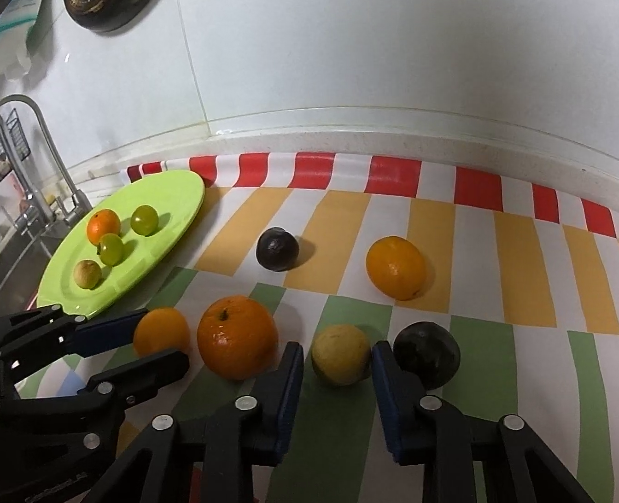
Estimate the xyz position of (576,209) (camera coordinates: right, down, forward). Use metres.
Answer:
(0.236, -0.044, 0.168)

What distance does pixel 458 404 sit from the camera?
0.101 meters

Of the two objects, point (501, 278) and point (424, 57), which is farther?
point (424, 57)

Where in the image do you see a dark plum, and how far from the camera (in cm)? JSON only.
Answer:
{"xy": [427, 354], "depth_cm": 10.1}

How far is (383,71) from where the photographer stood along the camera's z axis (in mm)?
197

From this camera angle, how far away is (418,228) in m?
0.189

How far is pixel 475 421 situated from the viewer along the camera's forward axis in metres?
0.062

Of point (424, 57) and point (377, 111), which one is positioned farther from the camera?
point (377, 111)

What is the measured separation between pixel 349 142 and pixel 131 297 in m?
0.222

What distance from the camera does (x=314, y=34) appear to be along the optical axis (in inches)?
7.48

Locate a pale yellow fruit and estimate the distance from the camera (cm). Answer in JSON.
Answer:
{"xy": [342, 354], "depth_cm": 10.8}

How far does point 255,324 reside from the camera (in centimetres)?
11.9

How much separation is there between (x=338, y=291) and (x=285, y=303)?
1.22 inches

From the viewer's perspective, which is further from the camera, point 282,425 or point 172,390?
point 172,390

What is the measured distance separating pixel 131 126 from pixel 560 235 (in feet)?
1.649

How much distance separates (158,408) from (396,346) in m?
0.129

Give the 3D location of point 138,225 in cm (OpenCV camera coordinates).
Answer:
(-15.5, -2.6, 22.4)

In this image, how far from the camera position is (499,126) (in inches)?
7.40

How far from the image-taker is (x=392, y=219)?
0.657 ft

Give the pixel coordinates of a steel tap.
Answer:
[22, 170]
